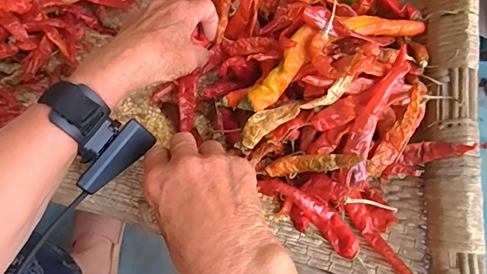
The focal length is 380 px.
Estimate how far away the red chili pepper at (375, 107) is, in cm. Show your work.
Endpoints: (403, 45), (346, 186)
True span ≈ 12.2 cm
Apparent span = √((403 - 346)² + (186 - 45)²) = 152 px
Distance = focal length × true span / apparent span = 380 × 12.2 / 152 = 30.5 cm
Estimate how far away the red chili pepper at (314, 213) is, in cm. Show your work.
Endpoints: (262, 180), (356, 254)
True span ≈ 10.4 cm
Apparent span = √((356 - 262)² + (254 - 180)²) = 120 px
Distance = focal length × true span / apparent span = 380 × 10.4 / 120 = 32.9 cm
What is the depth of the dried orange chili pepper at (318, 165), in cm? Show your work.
Endpoints: (266, 166), (360, 162)
True span ≈ 7.9 cm
Apparent span = √((360 - 266)² + (166 - 162)²) = 94 px
Distance = focal length × true span / apparent span = 380 × 7.9 / 94 = 31.9 cm
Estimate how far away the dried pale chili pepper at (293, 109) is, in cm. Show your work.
Endpoints: (242, 138), (352, 76)
True span ≈ 10.8 cm
Apparent span = √((352 - 242)² + (138 - 76)²) = 126 px
Distance = focal length × true span / apparent span = 380 × 10.8 / 126 = 32.6 cm
